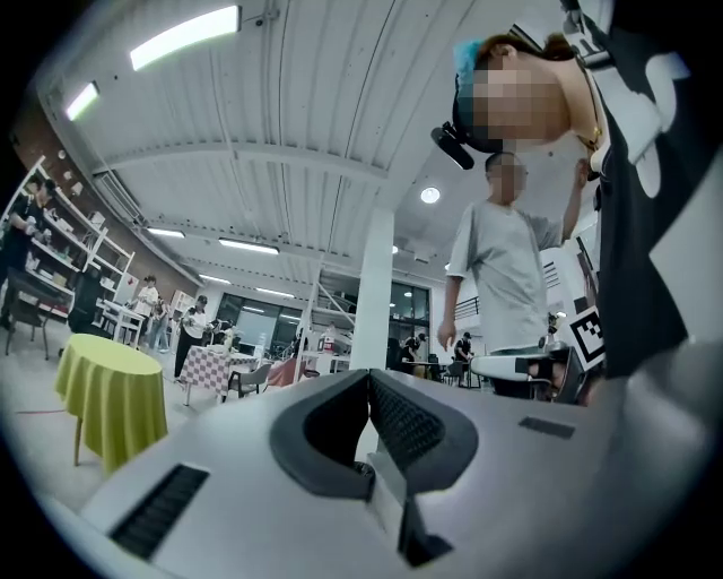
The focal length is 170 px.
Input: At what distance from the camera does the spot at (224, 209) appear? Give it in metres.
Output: 2.257 metres.
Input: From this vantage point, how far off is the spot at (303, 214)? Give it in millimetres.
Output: 2387 millimetres.
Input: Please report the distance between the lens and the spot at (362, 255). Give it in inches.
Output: 129.2 inches.
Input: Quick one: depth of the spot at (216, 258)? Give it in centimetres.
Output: 381.2 centimetres.
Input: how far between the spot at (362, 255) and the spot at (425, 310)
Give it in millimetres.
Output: 5799 millimetres.
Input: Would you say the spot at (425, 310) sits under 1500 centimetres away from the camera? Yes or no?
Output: Yes.
